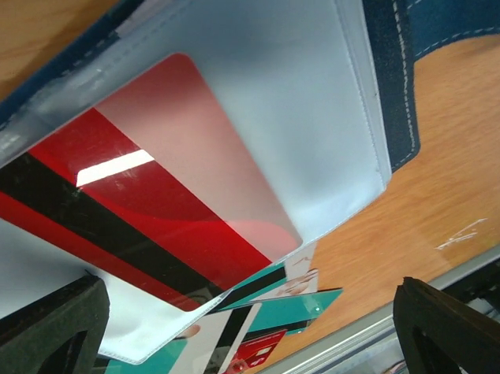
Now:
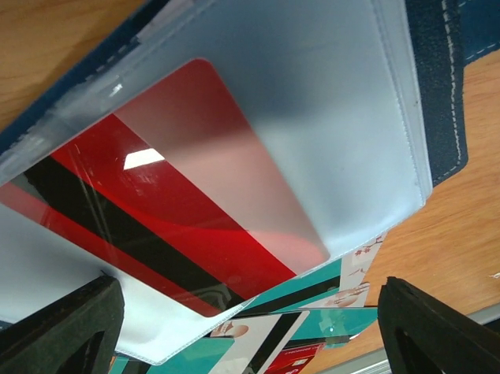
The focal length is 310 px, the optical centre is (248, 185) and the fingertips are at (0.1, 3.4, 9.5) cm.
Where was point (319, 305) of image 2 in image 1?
[270, 296]
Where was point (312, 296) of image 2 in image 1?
[261, 288]
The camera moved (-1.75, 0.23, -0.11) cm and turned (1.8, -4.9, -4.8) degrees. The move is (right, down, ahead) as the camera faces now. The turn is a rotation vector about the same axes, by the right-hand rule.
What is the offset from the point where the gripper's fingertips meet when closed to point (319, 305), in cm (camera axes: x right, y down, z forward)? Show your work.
In image 1: (270, 296)
Lens distortion: small
Without the rotation = (270, 296) rotated by (-1.8, 4.9, 4.8) degrees = (287, 311)
Shift in x = 287 − 319 = -32 px
Pixels from centre = 287 − 248 = 39 px
Depth = (focal length × move right − pixels from centre × move ahead) ÷ shift = (310 × (-1.75) − 39 × (-0.11)) ÷ (-32) = (-542.5 − (-4.29)) ÷ (-32) = -538.21 ÷ (-32) = 16.8 cm
Right of the camera = (x − centre x) × depth ÷ focal length = (319 − 248) × 16.8 ÷ 310 = 3.8 cm
Down from the camera = (y − centre y) × depth ÷ focal length = (305 − 185) × 16.8 ÷ 310 = 6.5 cm
From the fingertips = (right, down, depth) − fingertips = (3.8, 6.5, 16.8) − (0.1, 3.4, 9.5) = (3.7, 3.1, 7.3) cm
Would the fingertips close on that exact spot? no
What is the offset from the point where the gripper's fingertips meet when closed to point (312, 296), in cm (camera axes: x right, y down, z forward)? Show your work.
In image 1: (261, 288)
Lens distortion: small
Without the rotation = (261, 288) rotated by (-1.8, 4.9, 4.8) degrees = (279, 301)
Shift in x = 279 − 312 = -33 px
Pixels from centre = 279 − 248 = 31 px
Depth = (focal length × move right − pixels from centre × move ahead) ÷ shift = (310 × (-1.75) − 31 × (-0.11)) ÷ (-33) = (-542.5 − (-3.41)) ÷ (-33) = -539.09 ÷ (-33) = 16.3 cm
Right of the camera = (x − centre x) × depth ÷ focal length = (312 − 248) × 16.3 ÷ 310 = 3.4 cm
Down from the camera = (y − centre y) × depth ÷ focal length = (296 − 185) × 16.3 ÷ 310 = 5.8 cm
From the fingertips = (right, down, depth) − fingertips = (3.4, 5.8, 16.3) − (0.1, 3.4, 9.5) = (3.3, 2.4, 6.8) cm
Would the fingertips close on that exact spot? no
